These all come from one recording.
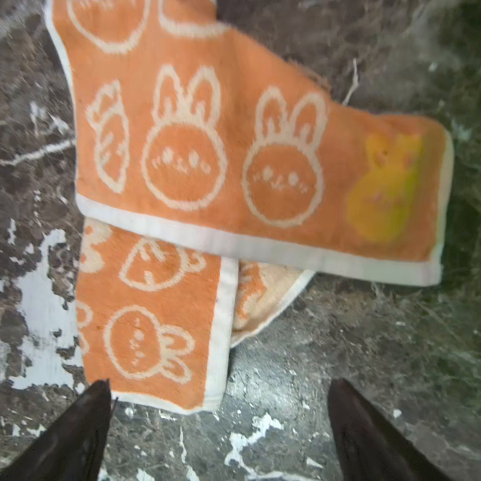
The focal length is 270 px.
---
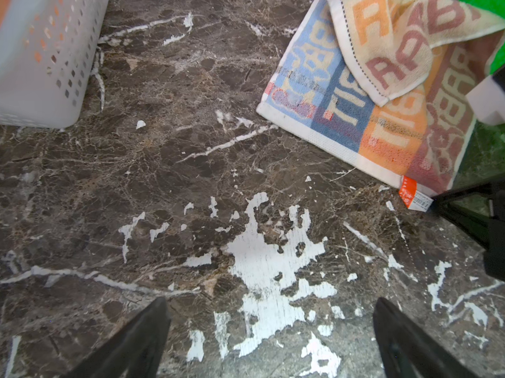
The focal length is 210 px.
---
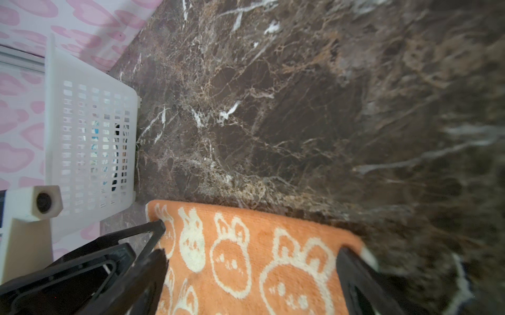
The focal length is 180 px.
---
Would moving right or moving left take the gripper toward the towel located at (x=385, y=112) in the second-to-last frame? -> Right.
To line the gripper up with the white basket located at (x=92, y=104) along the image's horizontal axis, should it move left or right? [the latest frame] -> Left.
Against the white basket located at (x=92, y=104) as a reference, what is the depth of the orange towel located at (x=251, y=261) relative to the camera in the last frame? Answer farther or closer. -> Closer.
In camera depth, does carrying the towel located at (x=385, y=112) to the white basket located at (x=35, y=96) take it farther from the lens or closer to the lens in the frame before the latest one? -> Closer.
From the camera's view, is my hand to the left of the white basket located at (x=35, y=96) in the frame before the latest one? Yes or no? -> No.
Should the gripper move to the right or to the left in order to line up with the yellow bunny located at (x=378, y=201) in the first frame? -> Right.
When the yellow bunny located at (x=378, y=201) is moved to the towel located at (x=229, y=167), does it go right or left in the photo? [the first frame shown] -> Left.
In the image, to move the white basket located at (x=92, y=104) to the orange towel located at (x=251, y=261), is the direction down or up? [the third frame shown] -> Down.
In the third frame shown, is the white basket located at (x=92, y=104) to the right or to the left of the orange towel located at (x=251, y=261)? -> Left.
